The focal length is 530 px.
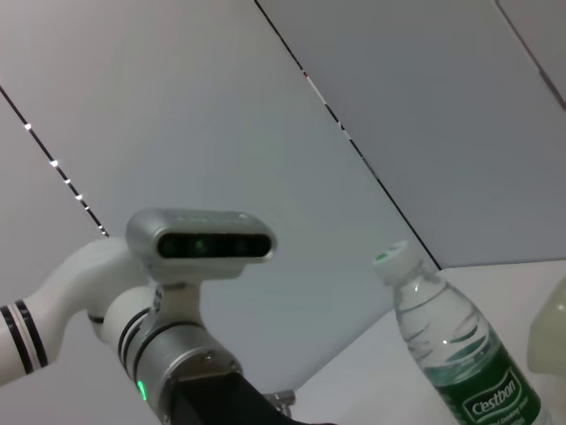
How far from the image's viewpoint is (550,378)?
1.511 ft

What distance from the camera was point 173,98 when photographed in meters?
0.826

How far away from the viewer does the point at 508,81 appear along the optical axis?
0.554 meters

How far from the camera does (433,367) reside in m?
0.383

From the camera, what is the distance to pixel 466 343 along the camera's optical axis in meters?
0.375

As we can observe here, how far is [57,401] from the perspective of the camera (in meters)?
0.745

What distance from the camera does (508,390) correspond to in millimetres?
373

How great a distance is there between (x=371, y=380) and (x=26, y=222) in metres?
0.518

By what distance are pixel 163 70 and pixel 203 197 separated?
0.667 feet

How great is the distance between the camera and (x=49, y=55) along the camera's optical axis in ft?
2.569

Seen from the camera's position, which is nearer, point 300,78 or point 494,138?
point 494,138

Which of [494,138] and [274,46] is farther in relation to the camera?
[274,46]

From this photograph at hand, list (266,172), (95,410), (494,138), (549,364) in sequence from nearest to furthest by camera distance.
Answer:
(549,364) < (494,138) < (95,410) < (266,172)

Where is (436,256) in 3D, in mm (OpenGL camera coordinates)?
(247, -72, -901)

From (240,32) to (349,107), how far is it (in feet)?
0.703

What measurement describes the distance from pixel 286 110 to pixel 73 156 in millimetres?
331

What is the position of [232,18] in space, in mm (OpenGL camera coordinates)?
(-91, 313, -864)

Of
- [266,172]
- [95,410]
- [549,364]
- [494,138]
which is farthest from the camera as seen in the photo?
[266,172]

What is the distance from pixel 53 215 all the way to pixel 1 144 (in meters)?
0.120

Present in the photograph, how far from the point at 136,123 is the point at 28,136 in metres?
0.148

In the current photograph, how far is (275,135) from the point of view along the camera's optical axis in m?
0.865

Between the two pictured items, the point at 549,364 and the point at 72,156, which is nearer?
the point at 549,364

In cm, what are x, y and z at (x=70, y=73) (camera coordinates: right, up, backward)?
(-31.9, 20.5, -78.9)
